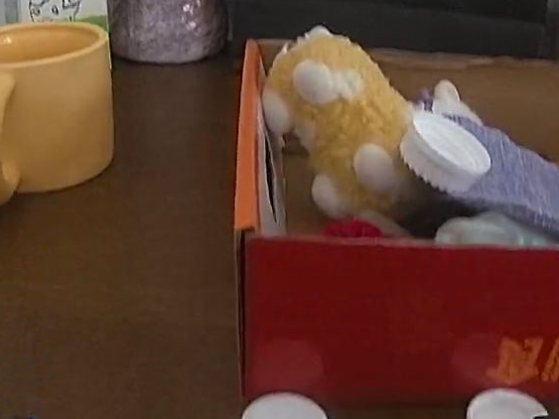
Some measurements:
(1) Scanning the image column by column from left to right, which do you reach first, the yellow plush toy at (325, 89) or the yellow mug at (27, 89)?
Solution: the yellow mug
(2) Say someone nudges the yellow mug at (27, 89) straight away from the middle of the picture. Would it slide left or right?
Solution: left
